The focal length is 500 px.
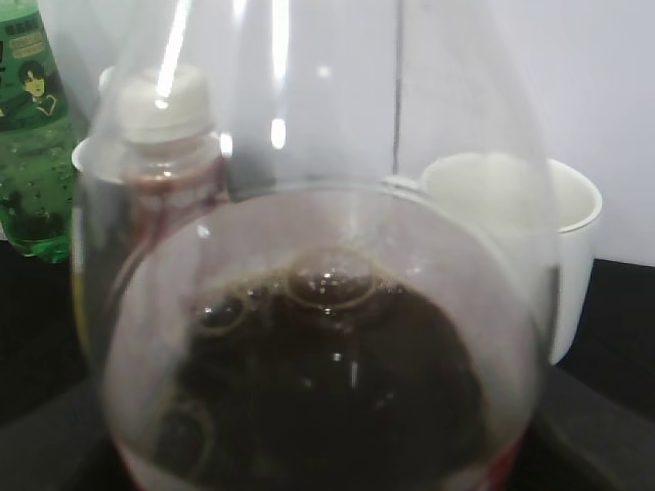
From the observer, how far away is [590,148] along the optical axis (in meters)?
0.32

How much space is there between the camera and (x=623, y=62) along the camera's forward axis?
289mm

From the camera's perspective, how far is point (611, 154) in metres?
0.32

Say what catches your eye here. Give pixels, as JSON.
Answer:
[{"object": "cola bottle", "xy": [328, 390]}]

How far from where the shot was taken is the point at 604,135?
1.022ft

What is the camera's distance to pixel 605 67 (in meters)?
0.29

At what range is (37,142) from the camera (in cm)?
29.1
